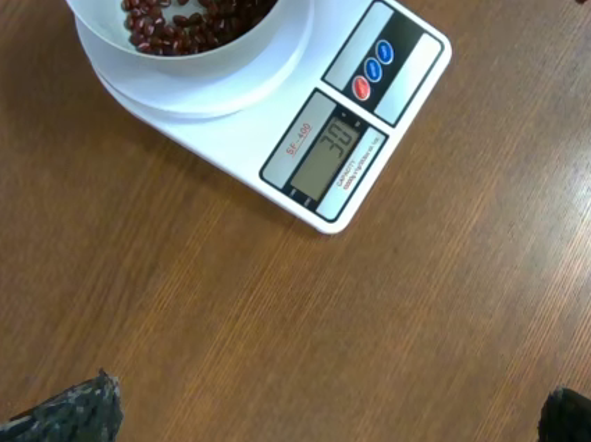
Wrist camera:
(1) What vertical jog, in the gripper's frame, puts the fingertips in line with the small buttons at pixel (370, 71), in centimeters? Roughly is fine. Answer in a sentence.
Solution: The TCP, moving up or down in the end effector's frame to center on the small buttons at pixel (370, 71), needs to go 5 centimetres up.
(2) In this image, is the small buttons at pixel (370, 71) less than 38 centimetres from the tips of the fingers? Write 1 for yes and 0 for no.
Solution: 1
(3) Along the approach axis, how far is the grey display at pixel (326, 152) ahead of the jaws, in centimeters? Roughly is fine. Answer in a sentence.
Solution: The along-axis distance from the fingertips to the grey display at pixel (326, 152) works out to 21 centimetres.
